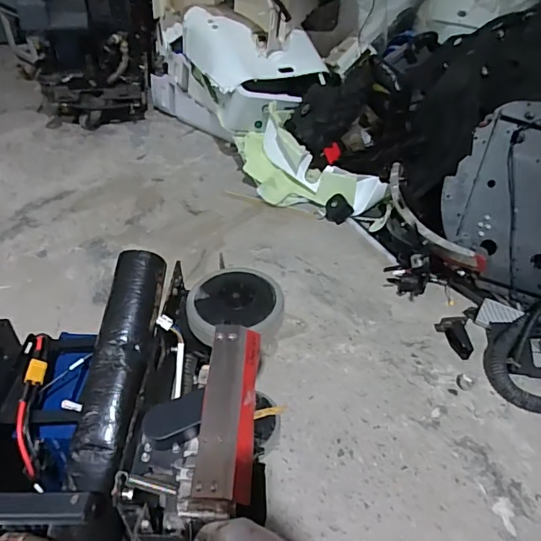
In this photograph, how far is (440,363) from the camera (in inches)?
43.60

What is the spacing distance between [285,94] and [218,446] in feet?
4.783

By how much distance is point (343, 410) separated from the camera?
1.026 meters

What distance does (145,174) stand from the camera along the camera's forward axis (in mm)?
1694

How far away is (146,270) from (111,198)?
1.041 m

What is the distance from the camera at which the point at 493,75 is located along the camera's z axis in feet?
4.397

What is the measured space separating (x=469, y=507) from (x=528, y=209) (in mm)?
689

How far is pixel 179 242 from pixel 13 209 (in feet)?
1.878

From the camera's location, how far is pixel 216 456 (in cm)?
50.5

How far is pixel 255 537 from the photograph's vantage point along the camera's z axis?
43.9 centimetres

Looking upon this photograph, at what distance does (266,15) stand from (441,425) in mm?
1292

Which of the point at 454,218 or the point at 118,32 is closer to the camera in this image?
the point at 454,218

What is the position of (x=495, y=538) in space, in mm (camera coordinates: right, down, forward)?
(403, 479, 847)

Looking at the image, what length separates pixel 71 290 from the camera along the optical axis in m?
1.277

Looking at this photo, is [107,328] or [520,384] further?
[520,384]

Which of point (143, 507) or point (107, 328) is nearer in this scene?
point (143, 507)

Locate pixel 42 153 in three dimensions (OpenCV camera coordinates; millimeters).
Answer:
(-862, -444, 1793)

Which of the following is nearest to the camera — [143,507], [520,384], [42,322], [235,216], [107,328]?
[143,507]

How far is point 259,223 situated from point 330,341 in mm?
500

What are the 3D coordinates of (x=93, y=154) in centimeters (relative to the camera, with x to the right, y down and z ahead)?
(-66.9, -44.0, 178.9)

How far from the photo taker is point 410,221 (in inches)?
49.78

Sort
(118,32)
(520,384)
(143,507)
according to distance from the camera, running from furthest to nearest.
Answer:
(118,32), (520,384), (143,507)

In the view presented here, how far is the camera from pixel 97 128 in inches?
76.80
